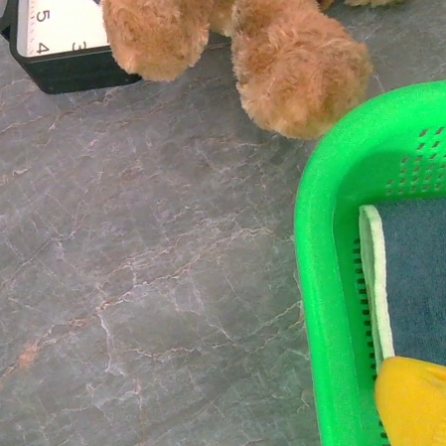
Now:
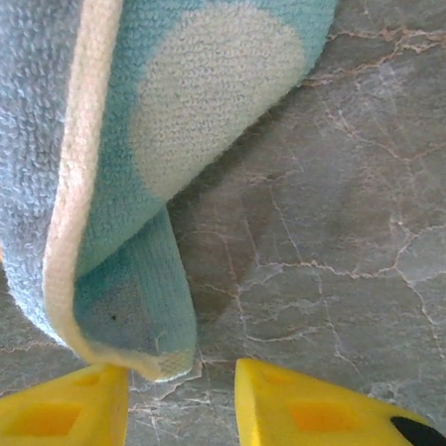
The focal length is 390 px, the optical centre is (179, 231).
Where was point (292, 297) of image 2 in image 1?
[61, 425]
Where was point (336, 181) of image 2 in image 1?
[65, 376]
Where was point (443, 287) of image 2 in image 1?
[108, 405]
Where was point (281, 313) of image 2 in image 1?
[59, 433]
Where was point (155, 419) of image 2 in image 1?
out of view
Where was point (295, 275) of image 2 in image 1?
[60, 416]
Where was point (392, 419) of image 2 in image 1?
on the gripper
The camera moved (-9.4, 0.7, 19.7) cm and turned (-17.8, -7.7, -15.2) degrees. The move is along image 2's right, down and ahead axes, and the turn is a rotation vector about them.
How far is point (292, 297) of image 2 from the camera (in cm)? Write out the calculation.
In image 1: (61, 425)
Lens distortion: small
With the camera's turn undone = (61, 425) rotated by (17.8, 7.7, 15.2) degrees = (97, 262)
Parallax in x = 97 - 292 = -195 px
Pixels from centre = 97 - 179 = -82 px
Depth = (focal length * move right - pixels from centre * move ahead) / parallax = (390 * (-9.4) - (-82) * 19.7) / (-195) = (-3666 - (-1615.4)) / (-195) = -2050.6 / (-195) = 10.5 cm
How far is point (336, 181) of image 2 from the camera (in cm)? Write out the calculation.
In image 1: (65, 376)
Lens distortion: small
With the camera's turn undone = (65, 376) rotated by (17.8, 7.7, 15.2) degrees = (109, 223)
Parallax in x = 109 - 336 = -227 px
Pixels from centre = 109 - 179 = -70 px
Depth = (focal length * move right - pixels from centre * move ahead) / parallax = (390 * (-9.4) - (-70) * 19.7) / (-227) = (-3666 - (-1379)) / (-227) = -2287 / (-227) = 10.1 cm
